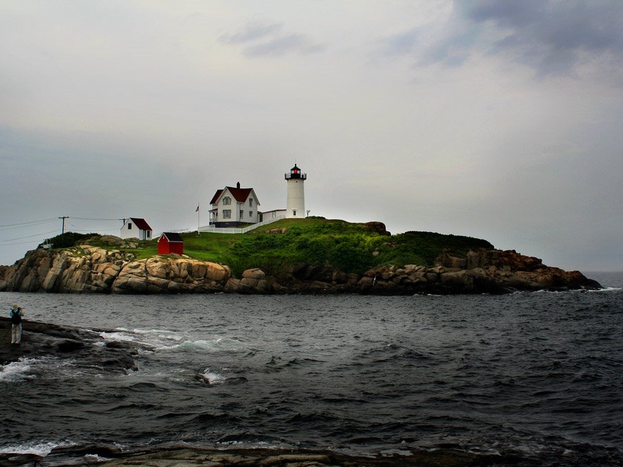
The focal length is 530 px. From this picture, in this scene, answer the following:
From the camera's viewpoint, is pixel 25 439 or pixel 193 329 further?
pixel 193 329

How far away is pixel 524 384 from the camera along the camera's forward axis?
21878mm

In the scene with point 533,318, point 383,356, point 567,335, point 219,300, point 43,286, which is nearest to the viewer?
point 383,356

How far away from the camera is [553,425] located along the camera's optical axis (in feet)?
54.2

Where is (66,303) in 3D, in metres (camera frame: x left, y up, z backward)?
(27.55, -7.90, -60.53)

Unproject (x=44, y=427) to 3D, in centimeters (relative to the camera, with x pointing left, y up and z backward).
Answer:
(787, -573, -1590)

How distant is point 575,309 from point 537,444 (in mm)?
43090

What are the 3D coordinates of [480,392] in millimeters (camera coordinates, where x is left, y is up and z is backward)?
(-6569, -6194, -20570)

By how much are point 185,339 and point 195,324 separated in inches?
311

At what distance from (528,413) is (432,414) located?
10.8 ft

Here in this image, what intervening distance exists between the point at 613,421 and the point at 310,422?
32.1 ft

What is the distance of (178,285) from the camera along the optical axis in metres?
75.6

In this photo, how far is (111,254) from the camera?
8015cm

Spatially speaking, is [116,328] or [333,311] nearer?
[116,328]

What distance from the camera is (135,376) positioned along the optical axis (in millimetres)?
23038

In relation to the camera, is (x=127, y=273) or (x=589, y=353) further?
(x=127, y=273)

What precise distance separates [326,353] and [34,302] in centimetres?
4584

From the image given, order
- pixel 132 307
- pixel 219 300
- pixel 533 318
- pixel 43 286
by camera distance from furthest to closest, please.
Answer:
pixel 43 286 → pixel 219 300 → pixel 132 307 → pixel 533 318

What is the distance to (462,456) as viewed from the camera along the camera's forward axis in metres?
13.3

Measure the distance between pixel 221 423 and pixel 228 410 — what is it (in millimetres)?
1519

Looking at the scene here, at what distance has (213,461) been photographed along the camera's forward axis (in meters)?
12.4

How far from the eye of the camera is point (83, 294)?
7456 cm

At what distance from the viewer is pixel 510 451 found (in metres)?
13.9
